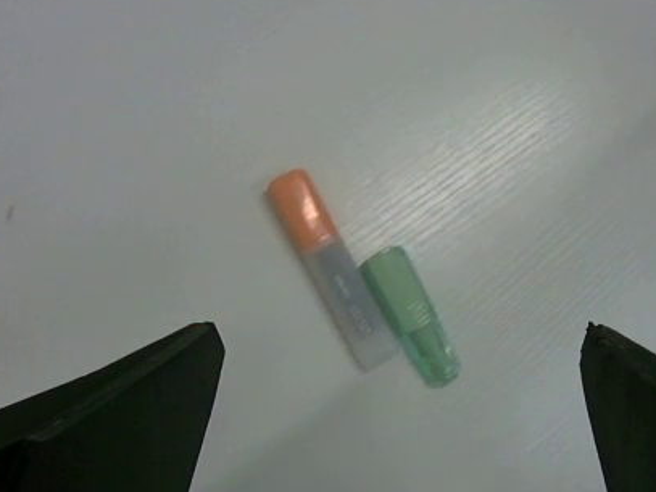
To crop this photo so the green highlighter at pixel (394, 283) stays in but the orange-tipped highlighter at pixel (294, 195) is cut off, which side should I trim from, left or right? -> Left
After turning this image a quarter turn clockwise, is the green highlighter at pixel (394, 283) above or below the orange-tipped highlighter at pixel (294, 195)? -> Below
